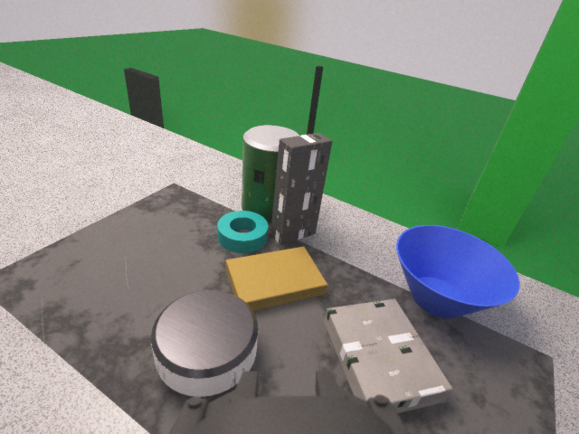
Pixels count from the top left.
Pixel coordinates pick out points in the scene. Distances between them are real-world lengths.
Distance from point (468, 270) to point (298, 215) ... 0.201 m
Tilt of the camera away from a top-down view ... 55°
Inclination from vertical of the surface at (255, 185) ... 0°
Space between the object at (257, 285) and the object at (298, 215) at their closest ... 0.024 m
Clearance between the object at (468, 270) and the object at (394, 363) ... 0.021 m
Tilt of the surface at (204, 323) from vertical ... 90°
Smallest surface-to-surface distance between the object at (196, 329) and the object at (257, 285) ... 0.006 m
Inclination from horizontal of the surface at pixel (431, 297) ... 61°
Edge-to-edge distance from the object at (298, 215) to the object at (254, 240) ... 0.005 m
